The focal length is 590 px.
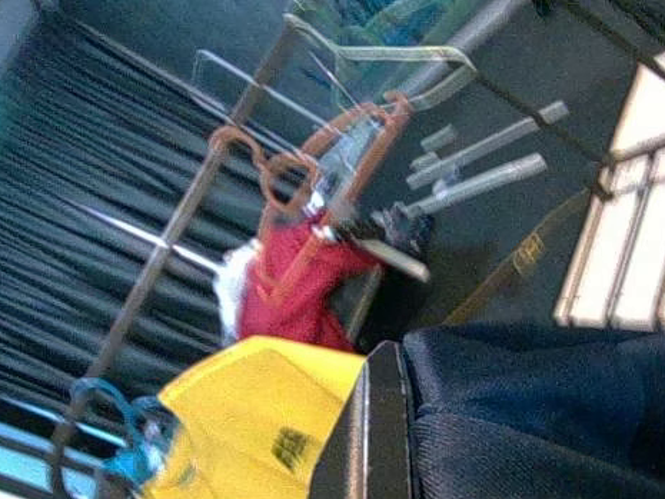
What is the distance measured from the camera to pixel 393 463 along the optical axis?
0.071 metres

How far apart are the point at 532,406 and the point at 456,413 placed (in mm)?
13

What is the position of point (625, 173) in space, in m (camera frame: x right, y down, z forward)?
(0.536, -0.139, 1.038)

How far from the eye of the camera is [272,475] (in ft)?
2.307

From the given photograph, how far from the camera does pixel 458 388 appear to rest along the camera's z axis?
0.270 feet

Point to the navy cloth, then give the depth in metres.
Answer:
(562, 486), 0.064 metres

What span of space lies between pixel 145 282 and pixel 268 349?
21.4 cm

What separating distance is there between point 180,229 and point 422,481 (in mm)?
742

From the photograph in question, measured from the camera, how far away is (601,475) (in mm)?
66

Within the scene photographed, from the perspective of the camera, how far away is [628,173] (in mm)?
1032

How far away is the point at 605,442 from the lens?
0.085m

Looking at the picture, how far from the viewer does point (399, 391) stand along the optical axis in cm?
8.4

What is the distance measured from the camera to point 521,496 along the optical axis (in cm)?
6.3

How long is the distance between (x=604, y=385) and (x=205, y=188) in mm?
732

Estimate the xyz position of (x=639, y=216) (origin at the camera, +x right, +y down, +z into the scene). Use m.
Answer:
(0.536, -0.058, 0.983)
